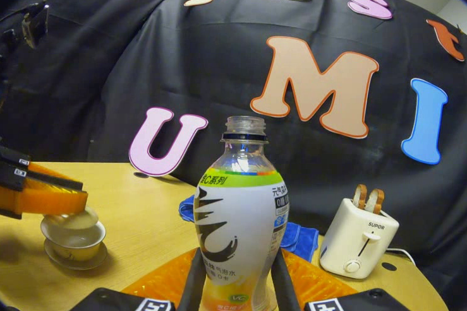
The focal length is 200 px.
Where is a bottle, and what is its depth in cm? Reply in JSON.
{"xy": [241, 228], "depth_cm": 10.4}
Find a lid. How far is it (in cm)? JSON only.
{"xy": [71, 220], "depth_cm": 15.8}
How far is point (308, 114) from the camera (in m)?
0.573
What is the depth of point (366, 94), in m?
0.509
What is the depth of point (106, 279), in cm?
18.2
